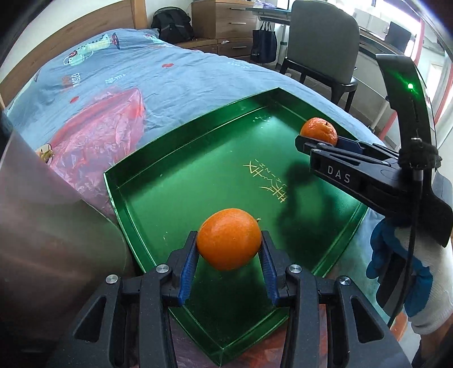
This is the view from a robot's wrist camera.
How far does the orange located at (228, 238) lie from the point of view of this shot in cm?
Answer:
9.6
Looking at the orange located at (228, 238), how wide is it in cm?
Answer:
3.9
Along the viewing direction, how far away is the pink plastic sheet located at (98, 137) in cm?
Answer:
21.7
